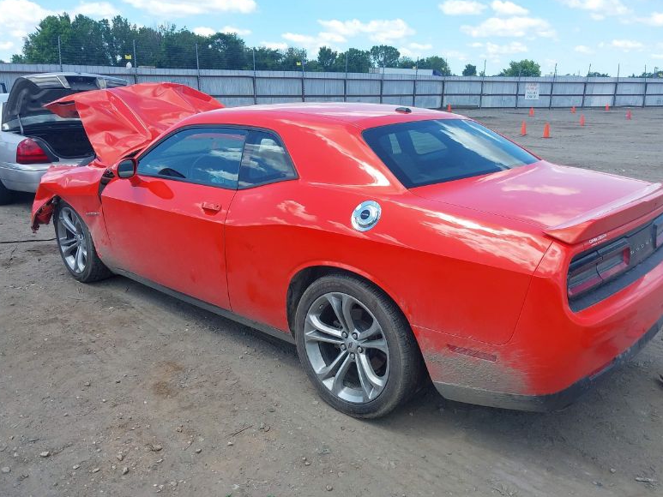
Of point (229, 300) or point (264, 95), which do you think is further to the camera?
point (264, 95)

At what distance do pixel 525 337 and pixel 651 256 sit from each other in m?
1.08

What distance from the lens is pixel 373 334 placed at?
115 inches

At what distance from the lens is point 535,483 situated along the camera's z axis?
8.35 feet

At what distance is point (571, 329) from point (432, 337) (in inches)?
23.8

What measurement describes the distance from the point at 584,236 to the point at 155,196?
2853 mm

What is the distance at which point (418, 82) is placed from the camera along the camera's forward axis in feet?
117

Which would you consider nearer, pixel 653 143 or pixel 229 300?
pixel 229 300

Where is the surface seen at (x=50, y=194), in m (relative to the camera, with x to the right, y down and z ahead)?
(-2.56, -0.49, 5.25)

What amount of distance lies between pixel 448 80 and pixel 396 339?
123 feet

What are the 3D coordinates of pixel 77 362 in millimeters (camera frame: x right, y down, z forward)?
(-1672, 748, 3795)

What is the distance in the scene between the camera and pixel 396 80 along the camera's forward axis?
3415cm

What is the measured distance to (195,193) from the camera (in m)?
3.75

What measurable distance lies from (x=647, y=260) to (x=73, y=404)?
322cm

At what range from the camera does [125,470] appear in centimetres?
271

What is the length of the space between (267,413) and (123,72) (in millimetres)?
23950

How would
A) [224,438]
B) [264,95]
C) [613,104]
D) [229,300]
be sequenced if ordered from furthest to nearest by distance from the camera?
[613,104], [264,95], [229,300], [224,438]

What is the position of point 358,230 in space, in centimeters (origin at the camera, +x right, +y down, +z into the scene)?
(14, -9, 281)

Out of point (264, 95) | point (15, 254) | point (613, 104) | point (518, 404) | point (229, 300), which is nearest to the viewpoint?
point (518, 404)

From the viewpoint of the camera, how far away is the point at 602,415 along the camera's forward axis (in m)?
3.03

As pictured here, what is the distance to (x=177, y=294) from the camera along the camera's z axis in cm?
412

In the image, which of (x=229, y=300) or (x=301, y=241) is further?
(x=229, y=300)

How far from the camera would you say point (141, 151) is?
438 centimetres
